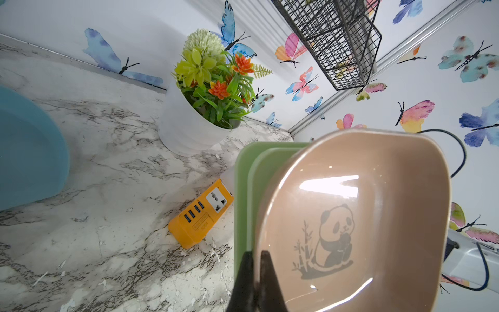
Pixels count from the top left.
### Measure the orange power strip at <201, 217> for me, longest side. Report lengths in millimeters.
Approximately 115 millimeters.

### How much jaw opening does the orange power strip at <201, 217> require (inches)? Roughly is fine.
Probably around 2 inches.

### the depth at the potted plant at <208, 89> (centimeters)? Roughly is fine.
It's about 25 centimeters away.

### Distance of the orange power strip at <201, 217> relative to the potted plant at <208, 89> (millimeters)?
About 182 millimeters, straight-line.

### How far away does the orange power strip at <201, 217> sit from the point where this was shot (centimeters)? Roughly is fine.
Looks like 27 centimeters.

